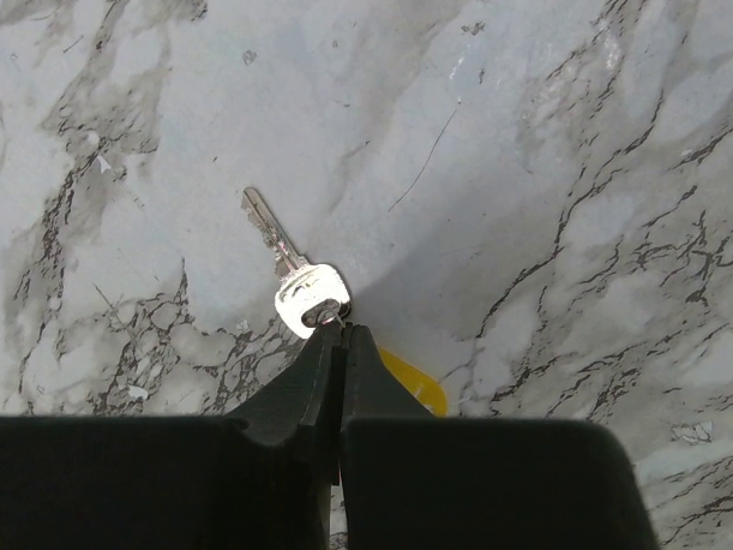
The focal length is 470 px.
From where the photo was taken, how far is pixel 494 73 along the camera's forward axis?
0.436 feet

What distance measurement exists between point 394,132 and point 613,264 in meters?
0.076

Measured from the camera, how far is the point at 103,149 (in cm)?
16.3

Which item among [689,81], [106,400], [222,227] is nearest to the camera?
[689,81]

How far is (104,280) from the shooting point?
0.570 feet

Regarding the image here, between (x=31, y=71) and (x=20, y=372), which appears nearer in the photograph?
(x=31, y=71)

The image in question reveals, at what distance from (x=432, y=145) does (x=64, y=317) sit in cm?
15.4

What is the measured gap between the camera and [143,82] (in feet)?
0.509

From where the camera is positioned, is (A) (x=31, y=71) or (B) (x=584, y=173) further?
(A) (x=31, y=71)

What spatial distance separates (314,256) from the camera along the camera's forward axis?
15.5cm

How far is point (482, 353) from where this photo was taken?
150 millimetres

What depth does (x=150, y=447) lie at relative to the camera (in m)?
0.032

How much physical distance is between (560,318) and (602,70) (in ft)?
0.233

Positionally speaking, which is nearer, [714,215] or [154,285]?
[714,215]

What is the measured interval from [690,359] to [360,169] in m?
0.114

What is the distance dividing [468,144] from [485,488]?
122 millimetres

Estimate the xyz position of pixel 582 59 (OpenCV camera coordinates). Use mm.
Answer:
(59, -59, 128)

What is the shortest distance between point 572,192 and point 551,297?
3.1cm

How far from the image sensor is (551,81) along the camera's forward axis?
13.0cm

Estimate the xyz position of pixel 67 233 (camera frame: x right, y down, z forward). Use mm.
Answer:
(-111, -15, 173)

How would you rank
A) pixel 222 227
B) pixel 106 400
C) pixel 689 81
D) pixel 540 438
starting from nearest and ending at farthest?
pixel 540 438 < pixel 689 81 < pixel 222 227 < pixel 106 400

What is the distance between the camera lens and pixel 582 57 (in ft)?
0.418

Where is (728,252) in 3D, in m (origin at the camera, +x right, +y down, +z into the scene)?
(0.101, -0.006, 0.130)
